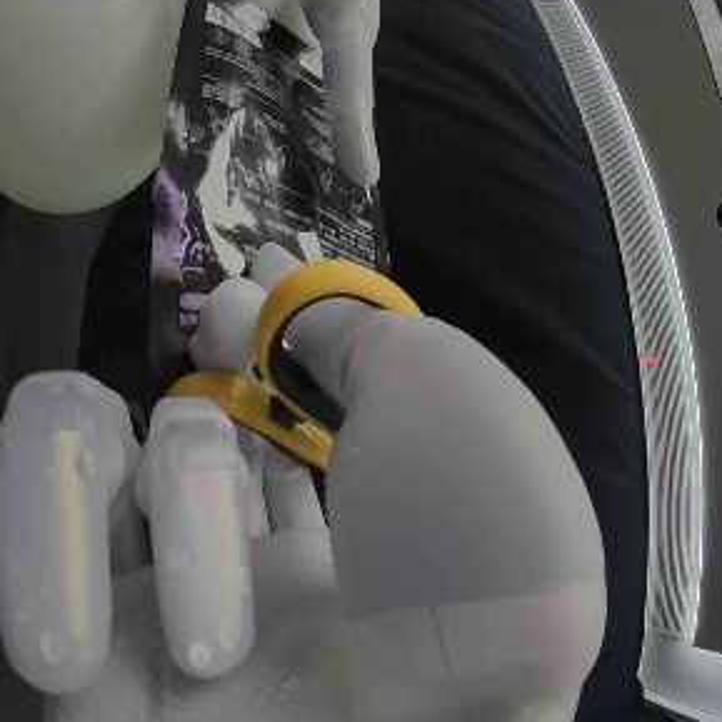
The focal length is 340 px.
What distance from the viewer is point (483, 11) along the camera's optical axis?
1.197 metres

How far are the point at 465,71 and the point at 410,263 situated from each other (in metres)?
0.744

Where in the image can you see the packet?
(266, 158)

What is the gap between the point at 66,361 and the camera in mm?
261

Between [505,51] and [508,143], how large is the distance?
497 mm

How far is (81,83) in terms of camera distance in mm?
105

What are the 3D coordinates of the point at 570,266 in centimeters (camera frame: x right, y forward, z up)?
(76.1, 108.2, 27.3)

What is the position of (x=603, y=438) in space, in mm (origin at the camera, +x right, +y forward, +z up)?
(859, 1018, -213)

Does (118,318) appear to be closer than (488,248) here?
Yes

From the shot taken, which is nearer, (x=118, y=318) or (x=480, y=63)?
(x=118, y=318)

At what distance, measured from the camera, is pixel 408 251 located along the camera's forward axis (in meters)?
0.835

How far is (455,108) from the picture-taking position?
0.989 metres

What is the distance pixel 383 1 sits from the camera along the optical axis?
971mm

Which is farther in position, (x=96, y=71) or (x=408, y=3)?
(x=408, y=3)

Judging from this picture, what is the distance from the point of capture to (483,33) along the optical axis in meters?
1.152

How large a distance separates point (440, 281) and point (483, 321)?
0.153 metres

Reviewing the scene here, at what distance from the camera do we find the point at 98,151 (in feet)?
0.456

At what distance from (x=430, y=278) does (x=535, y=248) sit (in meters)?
0.457

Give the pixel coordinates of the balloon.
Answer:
(58, 43)
